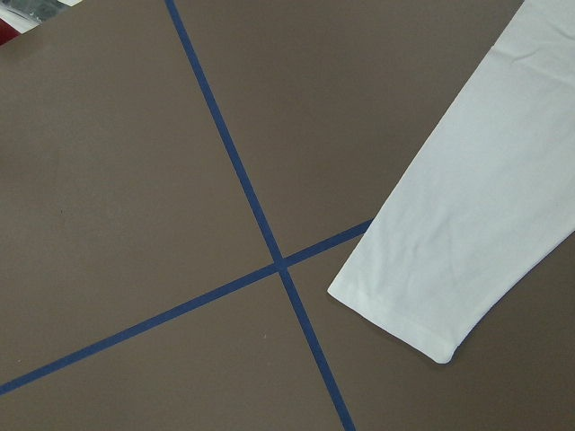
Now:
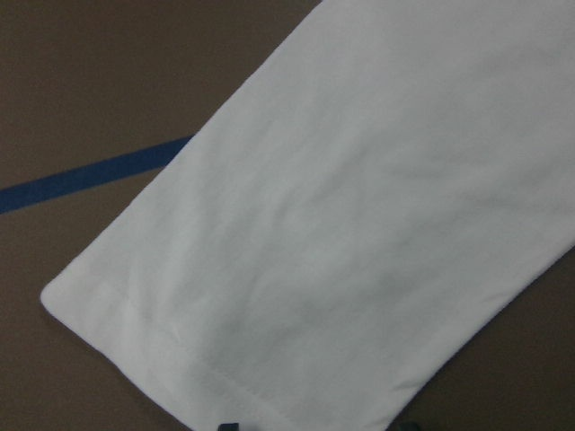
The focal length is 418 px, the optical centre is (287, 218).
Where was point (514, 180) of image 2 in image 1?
[522, 222]
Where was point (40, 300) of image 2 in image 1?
[327, 292]
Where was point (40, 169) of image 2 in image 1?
[316, 240]
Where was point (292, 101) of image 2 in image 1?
[414, 197]
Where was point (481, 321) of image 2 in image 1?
[509, 286]
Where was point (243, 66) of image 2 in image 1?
[390, 185]
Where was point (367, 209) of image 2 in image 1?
[454, 243]
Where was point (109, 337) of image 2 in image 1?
[355, 303]
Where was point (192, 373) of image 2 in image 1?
[389, 314]
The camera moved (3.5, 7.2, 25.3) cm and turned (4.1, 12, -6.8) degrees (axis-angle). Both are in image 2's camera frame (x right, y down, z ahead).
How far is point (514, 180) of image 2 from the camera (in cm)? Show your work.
Match in image 1: (522, 222)
Lens distortion: small
Corrected for the turn = (522, 222) rotated by (-4.1, -12, 6.8) degrees = (415, 271)
Parallax in x = 415 − 514 = -99 px
Pixels from centre = 415 − 287 = 128 px
Depth = (focal length × move right − pixels from centre × move ahead) ÷ parallax = (418 × 3.5 − 128 × 25.3) ÷ (-99) = (1463 − 3238.4) ÷ (-99) = -1775.4 ÷ (-99) = 17.9 cm
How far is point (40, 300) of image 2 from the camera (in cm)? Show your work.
Match in image 1: (327, 292)
Lens distortion: small
Corrected for the turn = (327, 292) rotated by (-4.1, -12, 6.8) degrees = (228, 323)
Parallax in x = 228 − 40 = 188 px
Pixels from centre = 228 − 287 = -59 px
Depth = (focal length × move right − pixels from centre × move ahead) ÷ parallax = (418 × 3.5 − (-59) × 25.3) ÷ 188 = (1463 − (-1492.7)) ÷ 188 = 2955.7 ÷ 188 = 15.7 cm
